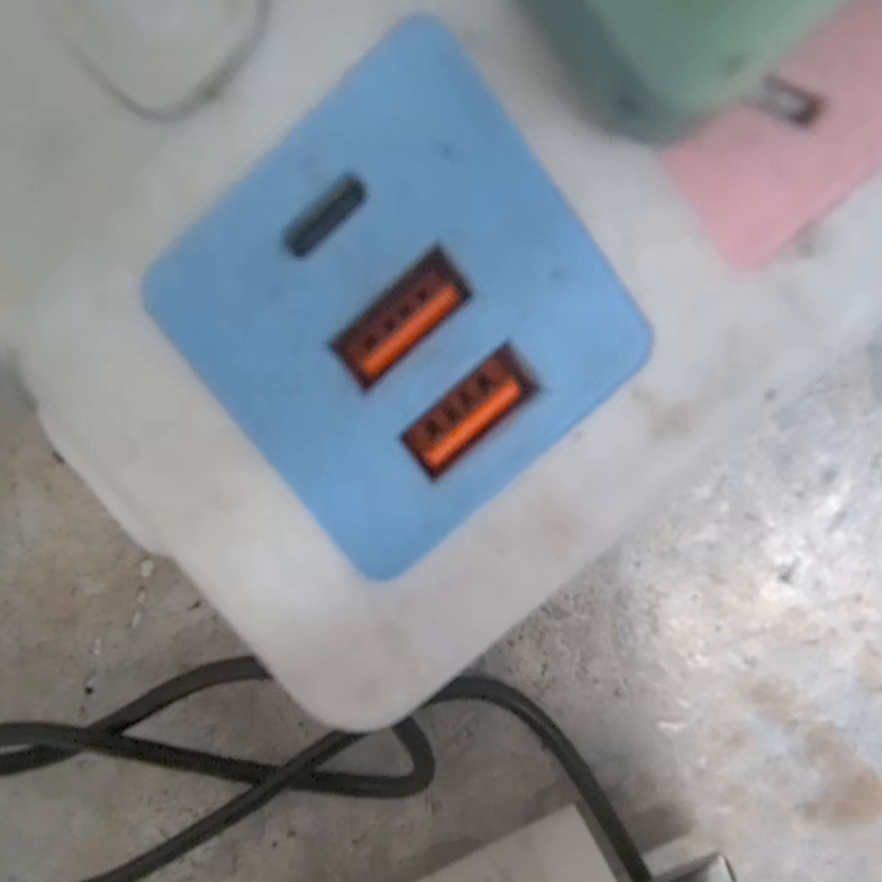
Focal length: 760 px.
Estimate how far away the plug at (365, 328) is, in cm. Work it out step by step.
True span ≈ 3.4 cm
Opposite edges: (242, 431), (548, 176)
Span in the image = √((548 − 242)² + (431 − 176)²) = 398 px
Depth = focal length × true span ÷ span in the image = 760 × 3.4 ÷ 398 = 6.5 cm
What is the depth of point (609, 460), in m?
0.071
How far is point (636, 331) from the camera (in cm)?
6.9
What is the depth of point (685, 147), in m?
0.065
